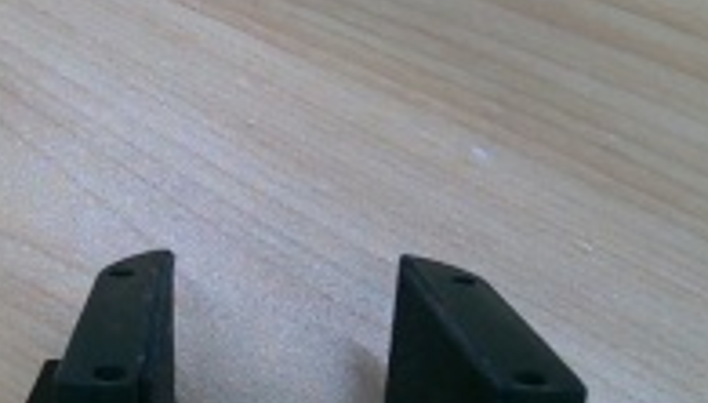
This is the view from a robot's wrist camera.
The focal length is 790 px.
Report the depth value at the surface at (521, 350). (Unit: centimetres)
7.6
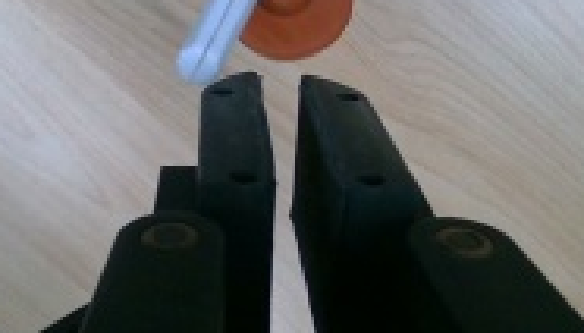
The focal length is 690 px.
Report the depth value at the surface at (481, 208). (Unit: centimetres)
35.5
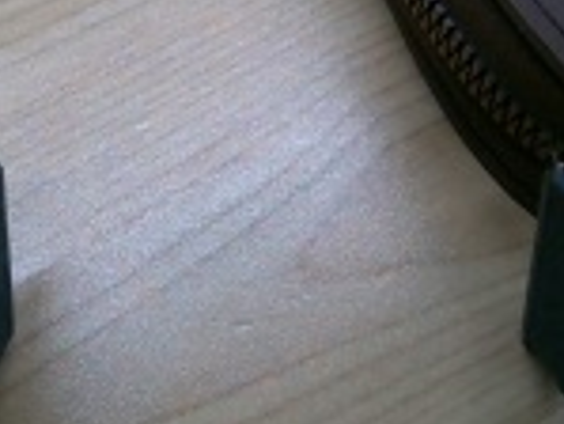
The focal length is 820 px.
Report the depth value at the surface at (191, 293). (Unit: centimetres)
11.2
